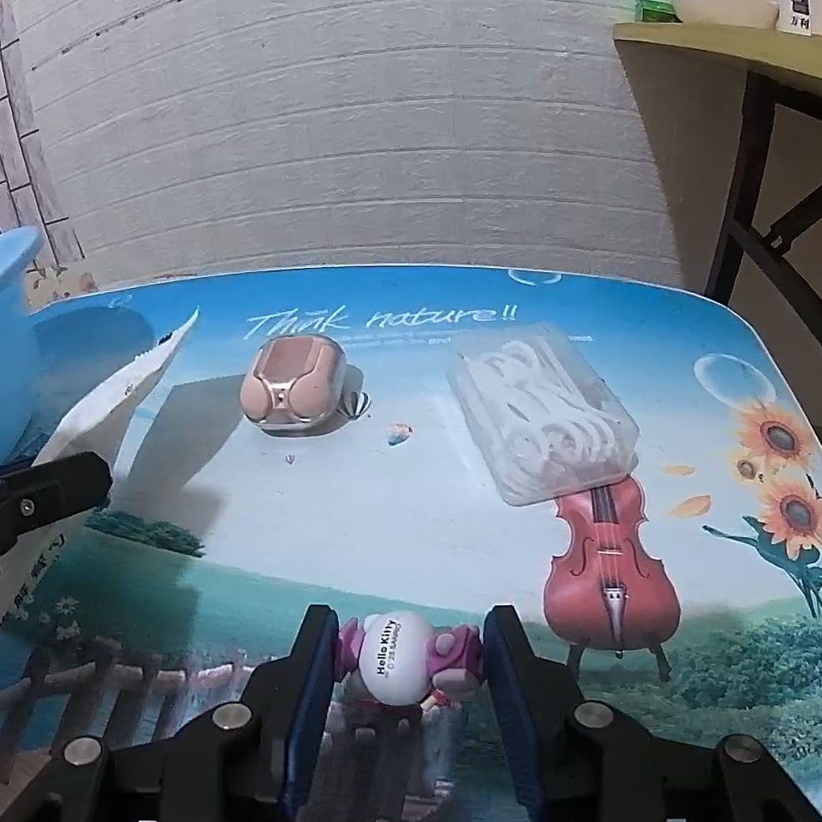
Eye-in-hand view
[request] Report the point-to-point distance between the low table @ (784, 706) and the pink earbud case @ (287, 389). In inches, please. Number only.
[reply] 8.4
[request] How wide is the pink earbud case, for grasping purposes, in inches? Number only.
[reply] 1.7
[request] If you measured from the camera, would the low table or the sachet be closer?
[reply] low table
